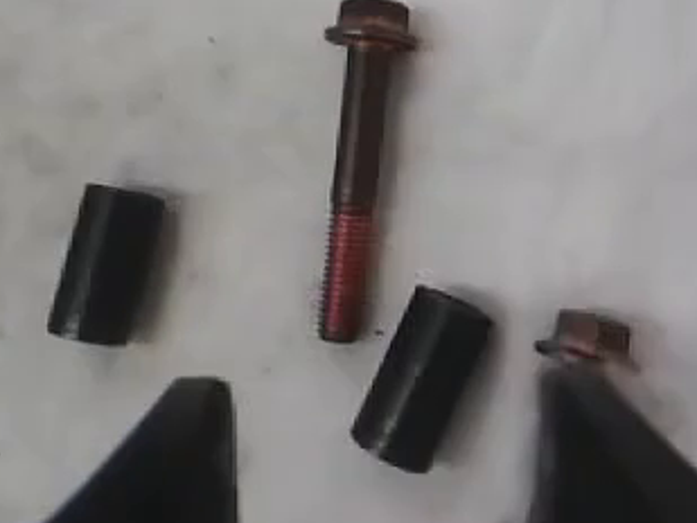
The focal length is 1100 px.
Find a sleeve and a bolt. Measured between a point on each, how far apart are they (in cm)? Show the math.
Sleeve: at (422, 373), depth ≈ 21.7 cm
Bolt: at (362, 165), depth ≈ 23.4 cm
Gap in the image plane ≈ 4.2 cm
Depth gap = 23.4 − 21.7 = 1.7 cm
Distance = √(gap in the image plane² + depth gap²) = √(4.2² + 1.7²) = 4.5 cm
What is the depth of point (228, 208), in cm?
24.8
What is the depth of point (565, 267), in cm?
22.7
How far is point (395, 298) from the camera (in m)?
0.23
